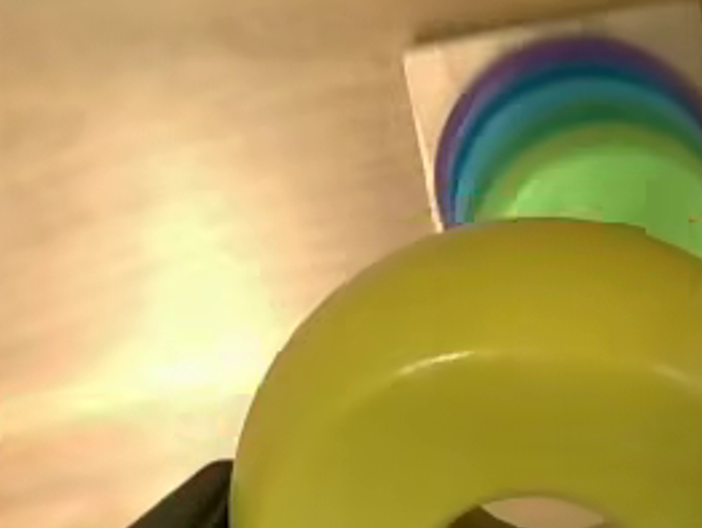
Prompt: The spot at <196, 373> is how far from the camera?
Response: 0.342 m

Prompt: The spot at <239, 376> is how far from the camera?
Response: 0.340 m

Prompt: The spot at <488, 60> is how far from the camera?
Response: 0.283 m

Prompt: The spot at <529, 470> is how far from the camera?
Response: 0.074 m

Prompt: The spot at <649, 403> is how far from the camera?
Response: 0.070 m

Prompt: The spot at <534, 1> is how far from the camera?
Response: 0.298 m

